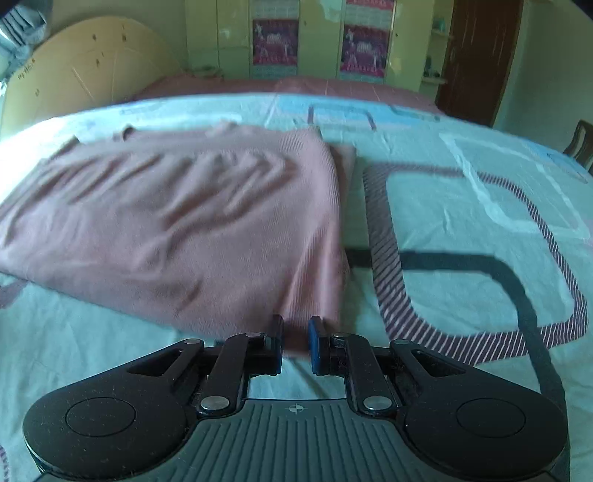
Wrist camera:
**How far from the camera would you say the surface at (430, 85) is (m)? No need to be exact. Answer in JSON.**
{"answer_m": 2.13}

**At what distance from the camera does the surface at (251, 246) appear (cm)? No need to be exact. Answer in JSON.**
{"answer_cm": 21}

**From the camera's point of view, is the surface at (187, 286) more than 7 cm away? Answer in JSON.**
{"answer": true}

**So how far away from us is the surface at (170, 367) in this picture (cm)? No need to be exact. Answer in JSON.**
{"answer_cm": 7}

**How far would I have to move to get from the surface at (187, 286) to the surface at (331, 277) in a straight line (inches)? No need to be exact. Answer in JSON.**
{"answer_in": 4}

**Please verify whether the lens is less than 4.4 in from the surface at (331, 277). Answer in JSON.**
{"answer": false}

